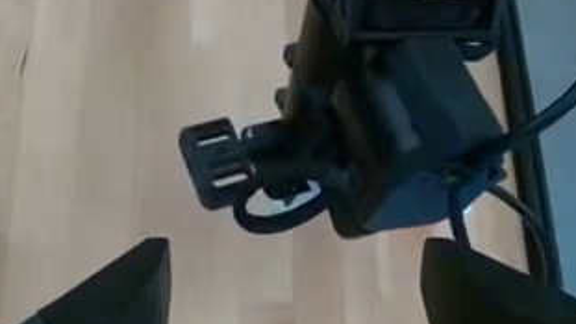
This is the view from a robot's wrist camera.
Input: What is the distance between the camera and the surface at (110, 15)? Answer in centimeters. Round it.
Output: 54 centimeters
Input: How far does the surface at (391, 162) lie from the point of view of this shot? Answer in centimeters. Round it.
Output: 26 centimeters
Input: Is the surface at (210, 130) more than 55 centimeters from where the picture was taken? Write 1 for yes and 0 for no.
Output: 0
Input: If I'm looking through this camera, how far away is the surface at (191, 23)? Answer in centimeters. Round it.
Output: 57 centimeters
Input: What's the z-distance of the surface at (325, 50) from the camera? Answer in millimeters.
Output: 317 millimeters
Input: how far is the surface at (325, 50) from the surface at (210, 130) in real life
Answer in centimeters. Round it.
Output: 10 centimeters
